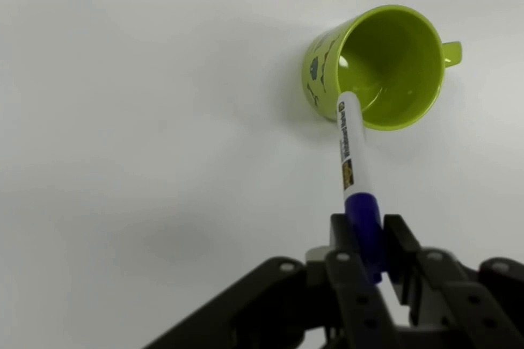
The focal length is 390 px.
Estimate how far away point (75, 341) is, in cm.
35.9
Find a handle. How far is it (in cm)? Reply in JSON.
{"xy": [452, 47], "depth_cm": 30.4}
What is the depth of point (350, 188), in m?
0.183
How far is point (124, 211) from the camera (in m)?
0.341
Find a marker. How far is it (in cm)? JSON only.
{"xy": [361, 205], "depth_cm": 17.2}
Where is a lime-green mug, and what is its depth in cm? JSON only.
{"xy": [380, 58], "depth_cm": 34.0}
